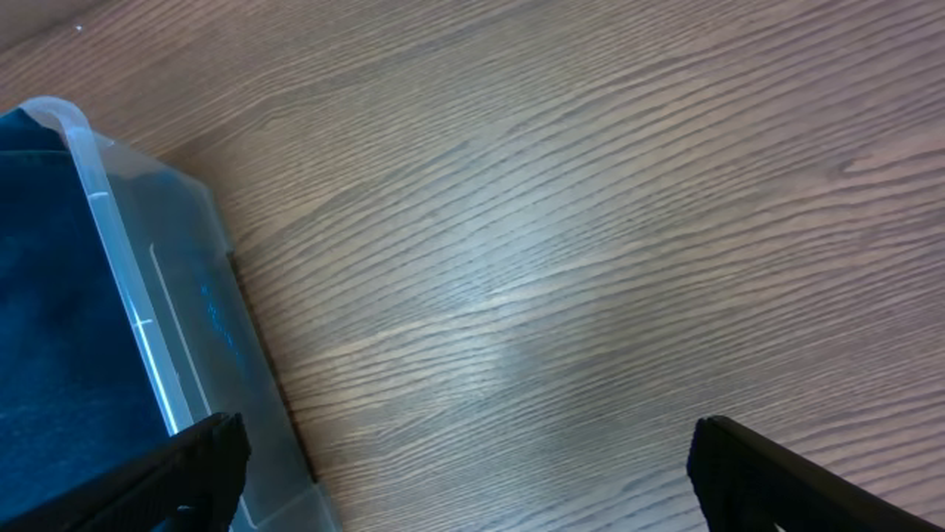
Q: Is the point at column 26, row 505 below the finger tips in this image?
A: Yes.
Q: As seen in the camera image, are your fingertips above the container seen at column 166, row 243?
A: No.
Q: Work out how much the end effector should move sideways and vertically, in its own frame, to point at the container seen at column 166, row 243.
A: 8.1 in to the left and 1.9 in down.
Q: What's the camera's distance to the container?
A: 12.6 in.
